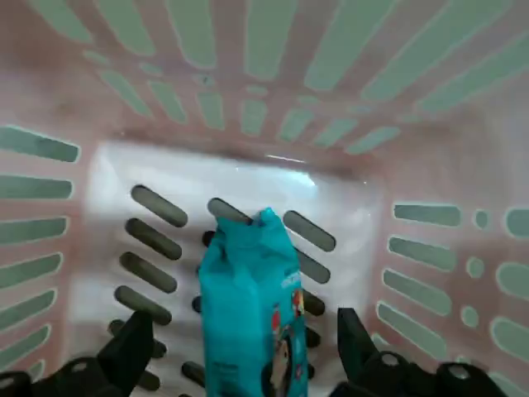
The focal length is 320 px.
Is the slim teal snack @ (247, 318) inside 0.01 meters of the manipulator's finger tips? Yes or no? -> no
